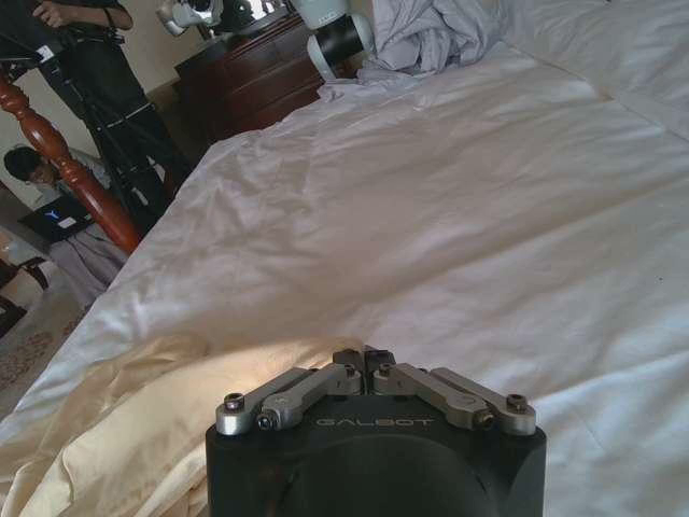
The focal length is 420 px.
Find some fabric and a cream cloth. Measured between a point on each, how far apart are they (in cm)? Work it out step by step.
Fabric: at (422, 35), depth ~ 114.3 cm
Cream cloth: at (121, 451), depth ~ 38.1 cm
Offset in the image plane ~ 89.8 cm
Depth offset = 114.3 - 38.1 = 76.2 cm
Straight-line distance = sqrt(offset in the image plane**2 + depth offset**2) = sqrt(89.8**2 + 76.2**2) = 117.8 cm
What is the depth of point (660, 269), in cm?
35.2
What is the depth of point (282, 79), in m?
2.879
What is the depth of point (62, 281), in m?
3.483
